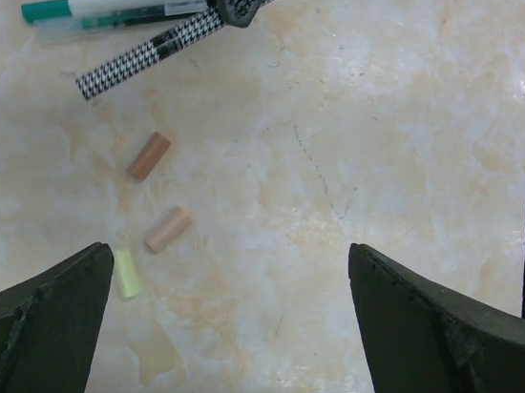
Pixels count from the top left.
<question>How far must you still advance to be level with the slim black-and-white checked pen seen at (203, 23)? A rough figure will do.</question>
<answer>Looks like 8 centimeters.</answer>
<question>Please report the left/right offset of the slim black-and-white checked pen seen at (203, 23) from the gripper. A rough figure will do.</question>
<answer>Best guess: 1 centimeter left.</answer>
